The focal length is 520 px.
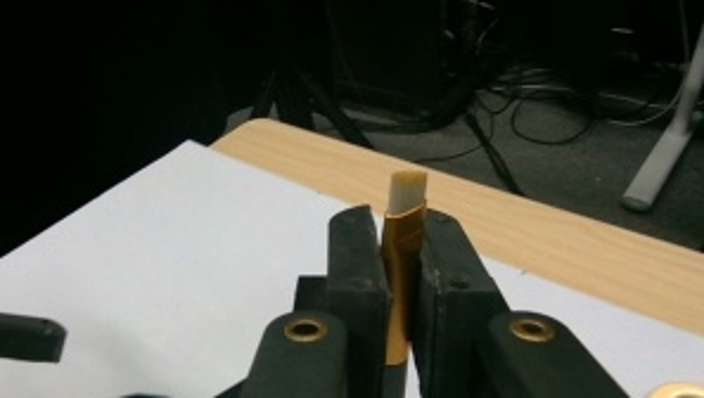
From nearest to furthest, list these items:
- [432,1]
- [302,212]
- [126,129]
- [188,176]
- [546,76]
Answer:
1. [302,212]
2. [188,176]
3. [126,129]
4. [432,1]
5. [546,76]

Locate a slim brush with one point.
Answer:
(401,278)

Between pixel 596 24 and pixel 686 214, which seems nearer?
pixel 686 214

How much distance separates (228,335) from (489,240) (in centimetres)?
22.7

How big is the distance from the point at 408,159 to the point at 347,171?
1171 millimetres

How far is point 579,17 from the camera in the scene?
176.0cm

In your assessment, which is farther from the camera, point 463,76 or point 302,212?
point 463,76

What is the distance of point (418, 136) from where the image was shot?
5.892ft

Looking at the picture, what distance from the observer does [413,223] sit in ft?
0.302

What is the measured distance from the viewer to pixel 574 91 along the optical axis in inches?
74.24

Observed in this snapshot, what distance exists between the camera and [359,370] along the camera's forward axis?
0.258 ft

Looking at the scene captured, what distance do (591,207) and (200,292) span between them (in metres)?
1.269

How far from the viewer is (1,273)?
44.7 centimetres

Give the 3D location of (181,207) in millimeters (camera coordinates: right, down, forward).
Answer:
(-165, 8, 496)

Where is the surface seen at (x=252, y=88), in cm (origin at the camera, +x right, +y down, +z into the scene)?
(-32.9, -36.4, 171.3)

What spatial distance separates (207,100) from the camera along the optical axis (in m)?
1.476

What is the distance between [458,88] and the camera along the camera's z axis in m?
1.803

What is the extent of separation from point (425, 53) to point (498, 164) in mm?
427
